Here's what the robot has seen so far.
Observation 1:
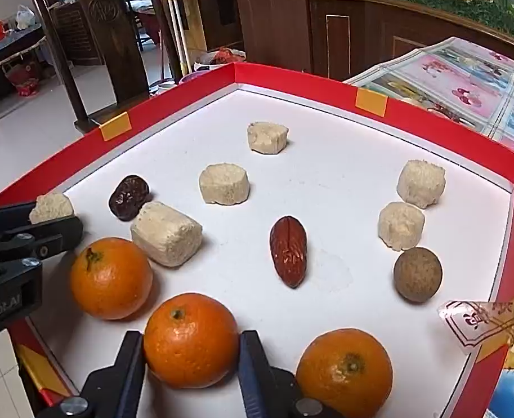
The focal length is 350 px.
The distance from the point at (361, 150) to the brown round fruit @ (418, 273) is 11.6 cm.
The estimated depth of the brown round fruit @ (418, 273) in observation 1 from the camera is 12.8 cm.
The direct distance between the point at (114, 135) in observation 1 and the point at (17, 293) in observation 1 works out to 16.6 cm.
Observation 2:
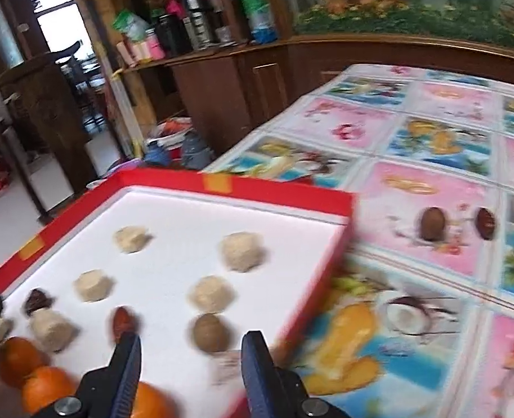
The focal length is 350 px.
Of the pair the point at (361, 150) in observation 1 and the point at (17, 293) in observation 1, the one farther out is the point at (361, 150) in observation 1.
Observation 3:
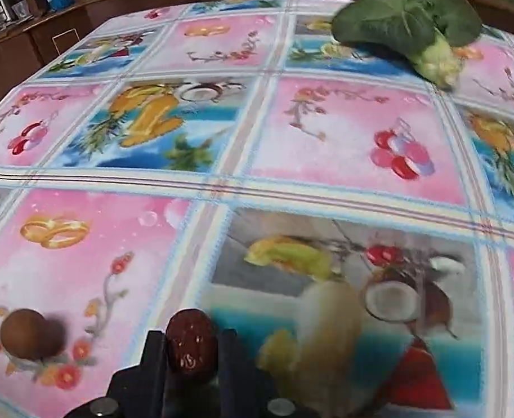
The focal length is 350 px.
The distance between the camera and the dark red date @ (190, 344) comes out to 10.6 cm.
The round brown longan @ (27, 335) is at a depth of 10.7 cm.
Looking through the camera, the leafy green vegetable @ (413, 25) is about 24.0 cm away.
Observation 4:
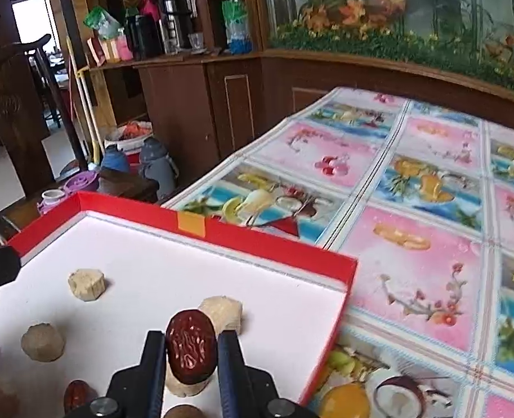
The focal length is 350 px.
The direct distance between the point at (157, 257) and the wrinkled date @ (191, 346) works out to 15.3 cm.
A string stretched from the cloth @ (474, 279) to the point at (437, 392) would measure 11.5 cm.
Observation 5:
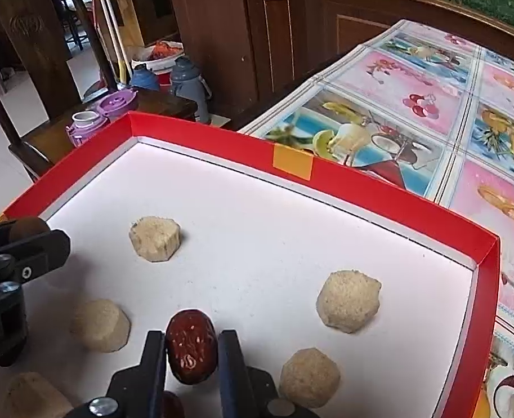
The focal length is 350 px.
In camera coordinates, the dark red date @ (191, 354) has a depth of 10.4 cm.
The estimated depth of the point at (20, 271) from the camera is 10.9 cm.
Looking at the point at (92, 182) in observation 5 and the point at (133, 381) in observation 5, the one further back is the point at (92, 182) in observation 5.
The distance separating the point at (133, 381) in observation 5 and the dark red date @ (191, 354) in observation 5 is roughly 2.9 cm.
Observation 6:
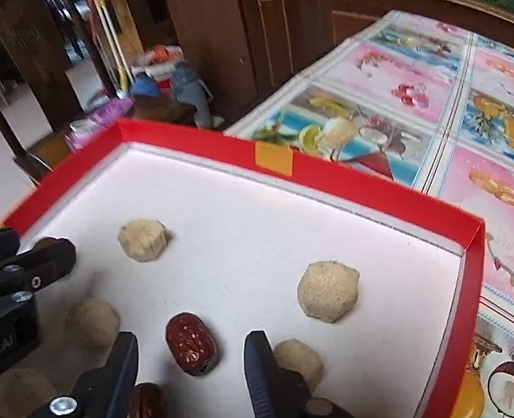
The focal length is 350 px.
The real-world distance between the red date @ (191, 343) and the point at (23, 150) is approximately 100.5 cm.
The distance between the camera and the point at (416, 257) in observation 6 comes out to 16.8 cm.
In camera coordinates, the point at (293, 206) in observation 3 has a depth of 16.9 cm.
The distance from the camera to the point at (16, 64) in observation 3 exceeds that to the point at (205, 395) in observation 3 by 98.6 cm.
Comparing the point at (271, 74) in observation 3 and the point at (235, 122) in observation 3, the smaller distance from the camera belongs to the point at (235, 122) in observation 3.
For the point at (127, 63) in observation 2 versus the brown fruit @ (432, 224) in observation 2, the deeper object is the point at (127, 63) in observation 2.
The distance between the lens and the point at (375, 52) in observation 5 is 39.1 cm.
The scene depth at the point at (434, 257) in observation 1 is 13.0 cm.
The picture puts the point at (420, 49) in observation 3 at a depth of 24.6 cm.
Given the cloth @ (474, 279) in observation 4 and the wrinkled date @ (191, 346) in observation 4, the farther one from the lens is the cloth.
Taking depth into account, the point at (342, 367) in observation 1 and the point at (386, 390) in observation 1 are 1.9 cm apart.
